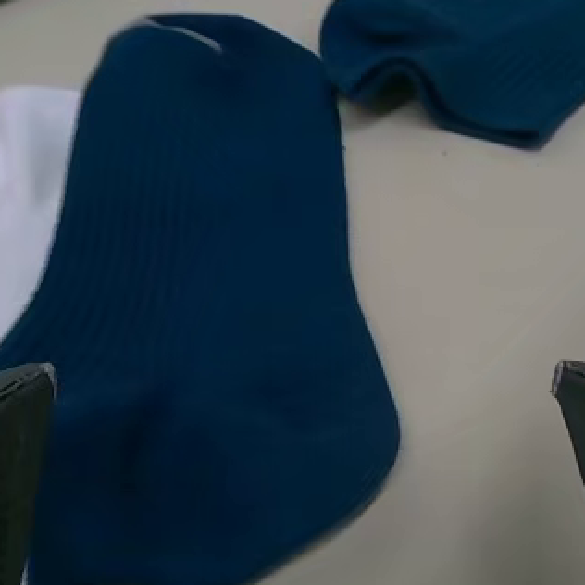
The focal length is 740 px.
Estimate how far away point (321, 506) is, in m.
0.13
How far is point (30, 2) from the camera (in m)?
0.37
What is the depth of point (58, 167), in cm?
23.3
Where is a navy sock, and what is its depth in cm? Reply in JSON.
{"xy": [228, 423], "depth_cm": 14.5}
